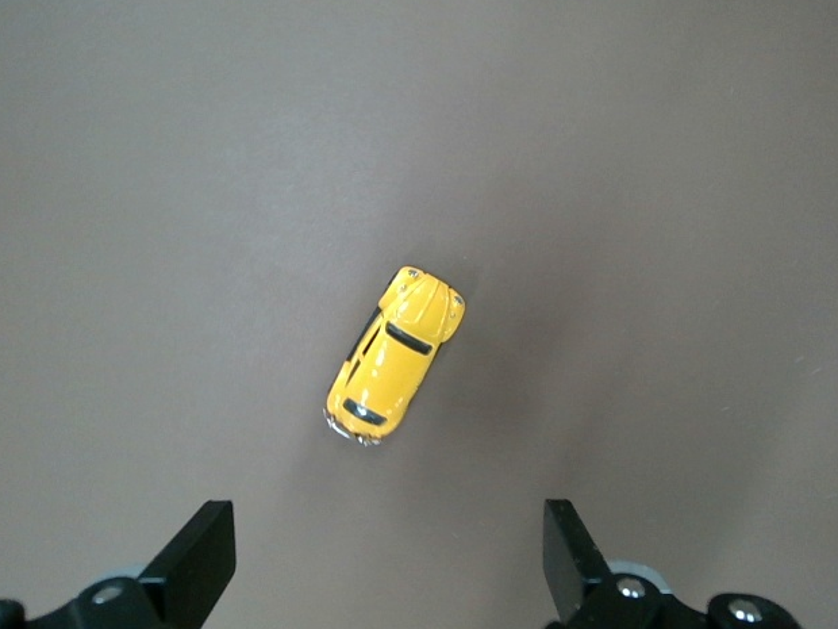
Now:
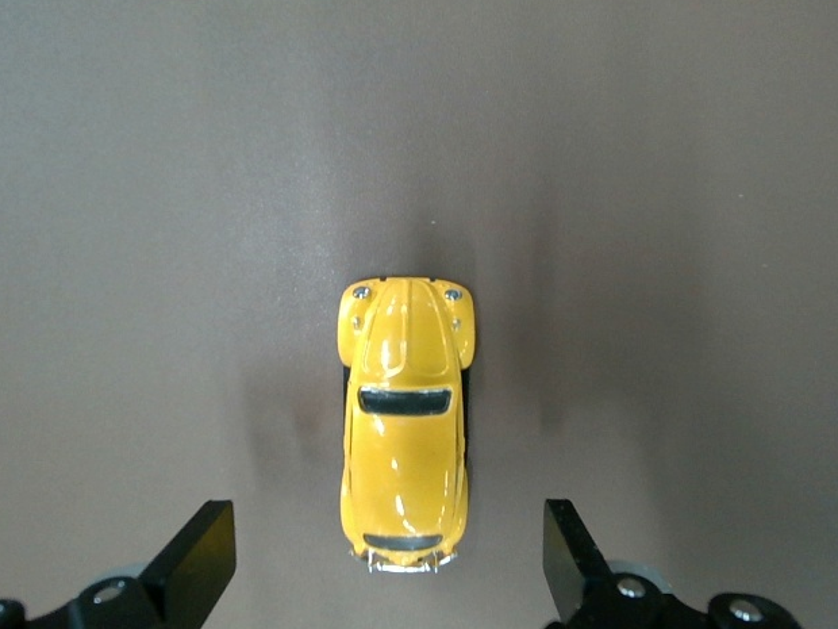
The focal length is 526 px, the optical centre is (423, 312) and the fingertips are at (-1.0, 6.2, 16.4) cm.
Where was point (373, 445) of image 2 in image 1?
[380, 353]
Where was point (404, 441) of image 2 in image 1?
[397, 359]
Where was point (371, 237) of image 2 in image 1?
[428, 247]
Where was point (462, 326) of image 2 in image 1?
[454, 319]
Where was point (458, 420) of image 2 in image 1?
[428, 363]
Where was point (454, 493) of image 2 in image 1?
[405, 402]
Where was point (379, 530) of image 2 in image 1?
[355, 399]
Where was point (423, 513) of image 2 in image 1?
[385, 401]
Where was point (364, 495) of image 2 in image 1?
[359, 377]
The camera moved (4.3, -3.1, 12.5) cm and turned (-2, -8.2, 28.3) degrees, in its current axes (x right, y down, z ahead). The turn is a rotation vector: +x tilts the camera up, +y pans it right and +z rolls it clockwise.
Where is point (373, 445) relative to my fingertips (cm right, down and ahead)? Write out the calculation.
Match in image 1: (380, 353)
Lens distortion: small
With the camera's turn undone = (380, 353) rotated by (2, 8.2, -28.3) degrees = (473, 333)
Shift in y = 333 - 445 = -112 px
Pixels from centre = 333 - 312 = 21 px
Depth = (focal length * move down - pixels from centre * move ahead) / shift = (526 * (-3.1) - 21 * 12.5) / (-112) = (-1630.6 - 262.5) / (-112) = -1893.1 / (-112) = 16.9 cm
Right of the camera = (x - centre x) * depth / focal length = (373 - 423) * 16.9 / 526 = -1.6 cm
Down from the camera = (y - centre y) * depth / focal length = (445 - 312) * 16.9 / 526 = 4.3 cm
Offset = (right, down, depth) - fingertips = (-1.6, 4.3, 16.9) - (-1.0, 6.2, 16.4) = (-0.6, -1.9, 0.5) cm
Between the fingers? no
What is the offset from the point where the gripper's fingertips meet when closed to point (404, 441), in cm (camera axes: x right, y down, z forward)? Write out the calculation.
Match in image 1: (397, 359)
Lens distortion: small
With the camera's turn undone = (397, 359) rotated by (2, 8.2, -28.3) degrees = (490, 330)
Shift in y = 330 - 441 = -111 px
Pixels from centre = 330 - 312 = 18 px
Depth = (focal length * move down - pixels from centre * move ahead) / shift = (526 * (-3.1) - 18 * 12.5) / (-111) = (-1630.6 - 225) / (-111) = -1855.6 / (-111) = 16.7 cm
Right of the camera = (x - centre x) * depth / focal length = (404 - 423) * 16.7 / 526 = -0.6 cm
Down from the camera = (y - centre y) * depth / focal length = (441 - 312) * 16.7 / 526 = 4.1 cm
Offset = (right, down, depth) - fingertips = (-0.6, 4.1, 16.7) - (-1.0, 6.2, 16.4) = (0.4, -2.1, 0.3) cm
Between the fingers? no
